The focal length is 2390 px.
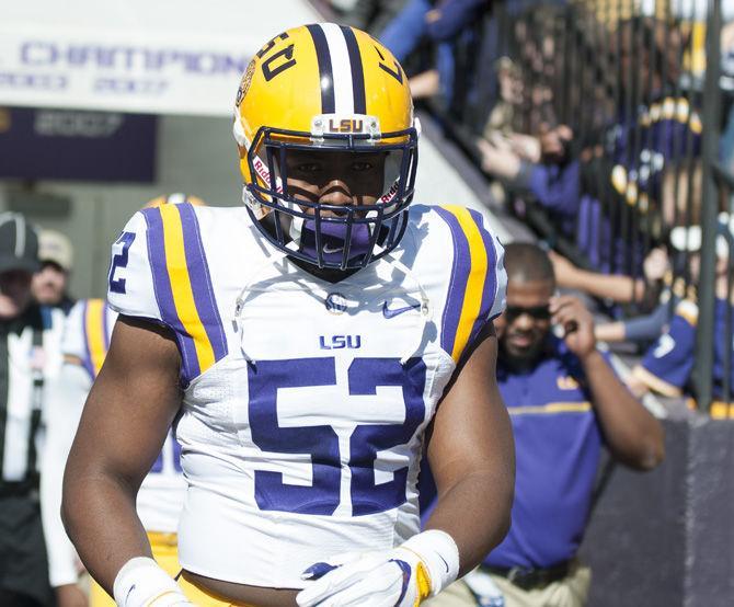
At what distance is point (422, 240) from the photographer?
465 centimetres

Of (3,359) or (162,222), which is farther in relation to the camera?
(3,359)

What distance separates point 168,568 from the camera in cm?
651

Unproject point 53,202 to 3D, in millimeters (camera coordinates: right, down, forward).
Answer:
(-2149, -694, 16341)

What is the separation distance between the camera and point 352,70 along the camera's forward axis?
177 inches

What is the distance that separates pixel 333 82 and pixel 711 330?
506cm

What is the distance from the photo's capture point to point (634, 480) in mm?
9536

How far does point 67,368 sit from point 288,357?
121 inches

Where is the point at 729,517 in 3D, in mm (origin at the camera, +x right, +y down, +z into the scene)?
(1386, 820, 9134)

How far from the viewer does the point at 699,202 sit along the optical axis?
966cm

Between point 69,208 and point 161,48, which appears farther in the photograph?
point 69,208

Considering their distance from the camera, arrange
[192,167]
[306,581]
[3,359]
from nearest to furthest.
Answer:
[306,581] → [3,359] → [192,167]

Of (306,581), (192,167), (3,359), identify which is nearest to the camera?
(306,581)

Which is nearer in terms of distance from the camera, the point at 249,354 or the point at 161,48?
the point at 249,354

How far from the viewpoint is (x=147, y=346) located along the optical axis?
14.3 ft

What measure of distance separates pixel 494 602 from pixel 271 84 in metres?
3.51

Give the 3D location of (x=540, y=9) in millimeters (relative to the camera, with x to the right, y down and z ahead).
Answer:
(800, -1356, 11003)

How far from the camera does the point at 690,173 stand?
9.61 m

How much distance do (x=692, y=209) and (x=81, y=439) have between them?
18.5 ft

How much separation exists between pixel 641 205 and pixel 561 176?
2.26 feet

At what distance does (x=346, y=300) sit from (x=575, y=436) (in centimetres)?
351

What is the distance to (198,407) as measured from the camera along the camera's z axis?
4.45 m

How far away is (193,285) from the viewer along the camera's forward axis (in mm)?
4347
